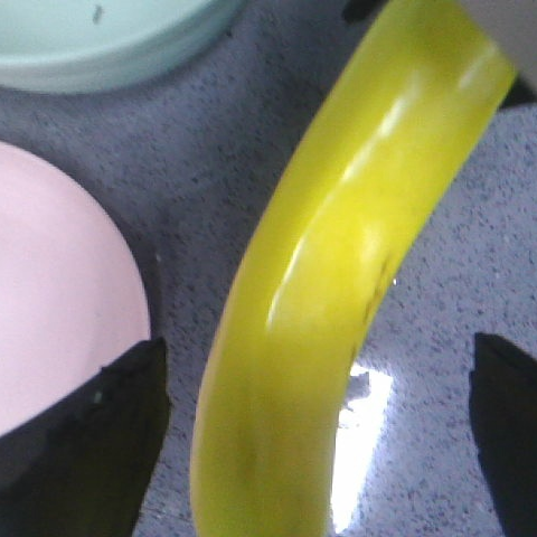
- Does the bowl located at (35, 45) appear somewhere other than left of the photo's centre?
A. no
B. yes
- A.
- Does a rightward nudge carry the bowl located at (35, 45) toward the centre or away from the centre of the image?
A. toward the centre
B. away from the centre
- A.
